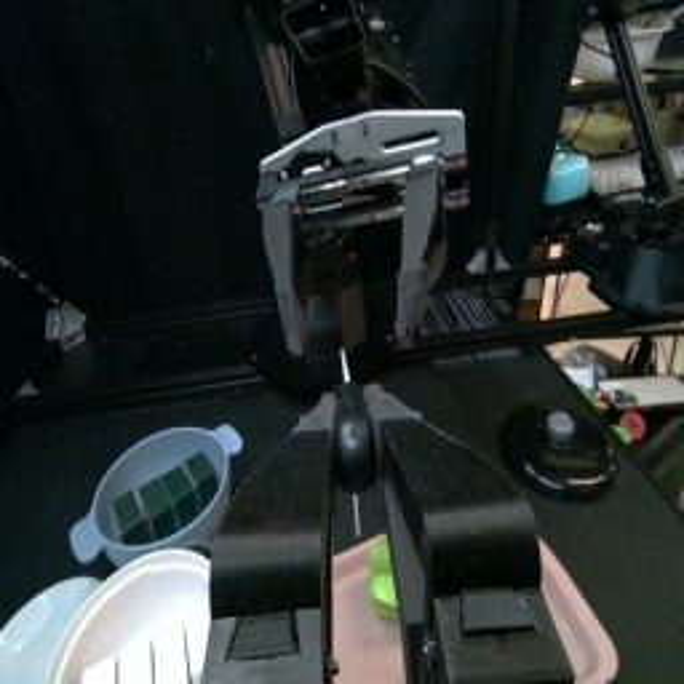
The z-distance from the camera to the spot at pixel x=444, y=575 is 3in.
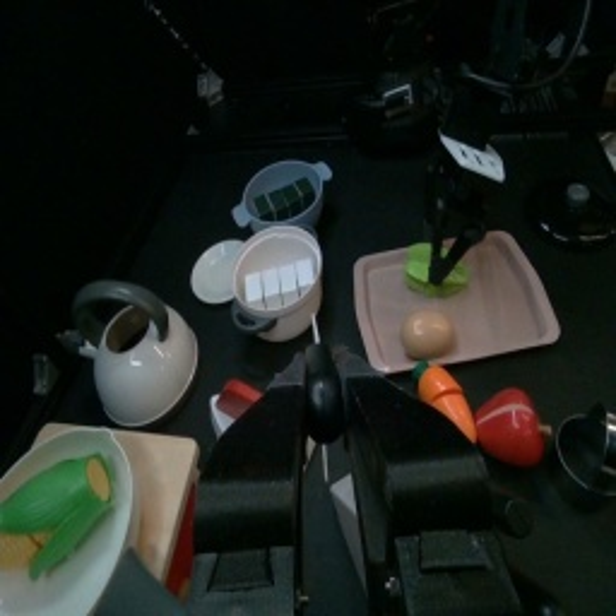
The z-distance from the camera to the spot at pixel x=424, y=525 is 3in.
